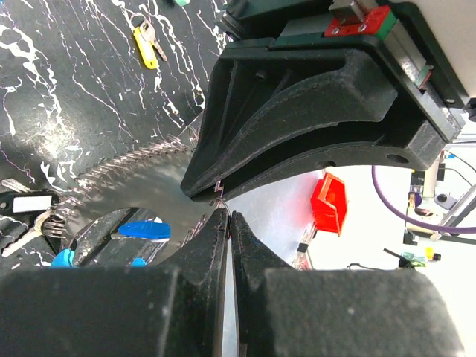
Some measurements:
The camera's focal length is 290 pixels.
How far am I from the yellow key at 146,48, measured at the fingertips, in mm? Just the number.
292
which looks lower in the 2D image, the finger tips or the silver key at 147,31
the finger tips
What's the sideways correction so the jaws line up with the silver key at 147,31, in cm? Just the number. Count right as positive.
-10.3
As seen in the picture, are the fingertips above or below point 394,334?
above
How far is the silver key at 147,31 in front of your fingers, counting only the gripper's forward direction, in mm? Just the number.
286
